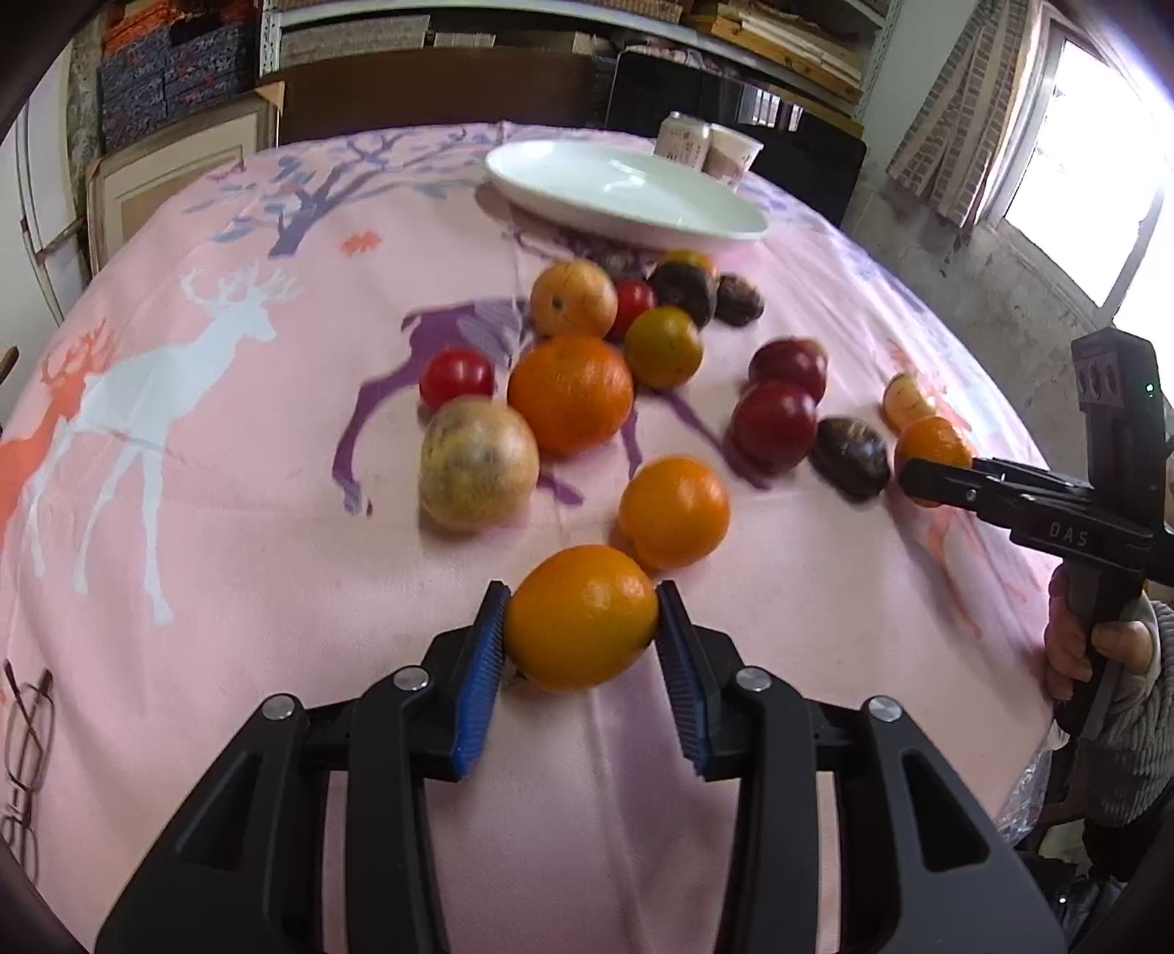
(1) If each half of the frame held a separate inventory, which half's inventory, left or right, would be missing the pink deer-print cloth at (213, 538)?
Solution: Right.
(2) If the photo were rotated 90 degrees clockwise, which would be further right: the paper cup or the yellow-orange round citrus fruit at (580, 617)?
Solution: The paper cup.
